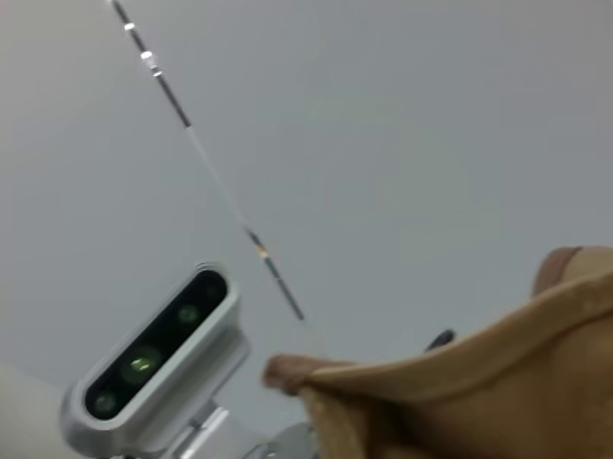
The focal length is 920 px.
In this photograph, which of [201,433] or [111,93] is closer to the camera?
[201,433]

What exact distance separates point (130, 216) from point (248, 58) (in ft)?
0.595

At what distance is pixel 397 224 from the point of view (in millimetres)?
875

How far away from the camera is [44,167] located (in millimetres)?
828

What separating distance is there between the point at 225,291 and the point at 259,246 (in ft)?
1.513

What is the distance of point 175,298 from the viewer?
1.282 feet

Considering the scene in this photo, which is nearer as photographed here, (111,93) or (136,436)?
(136,436)

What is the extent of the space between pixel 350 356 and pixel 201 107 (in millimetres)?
272

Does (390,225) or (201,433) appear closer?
(201,433)

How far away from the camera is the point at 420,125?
87.6 cm

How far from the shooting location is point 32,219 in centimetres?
82.7

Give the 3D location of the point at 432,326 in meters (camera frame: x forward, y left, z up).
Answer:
(0.881, -0.121, -0.093)

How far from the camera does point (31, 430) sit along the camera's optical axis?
465 mm

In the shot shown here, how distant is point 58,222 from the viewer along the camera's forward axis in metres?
0.830

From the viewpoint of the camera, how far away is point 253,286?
85.8cm

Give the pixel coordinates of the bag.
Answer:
(609, 350)

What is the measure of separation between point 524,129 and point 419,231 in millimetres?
142

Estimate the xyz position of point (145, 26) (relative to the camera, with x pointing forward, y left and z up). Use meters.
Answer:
(0.839, 0.145, 0.182)
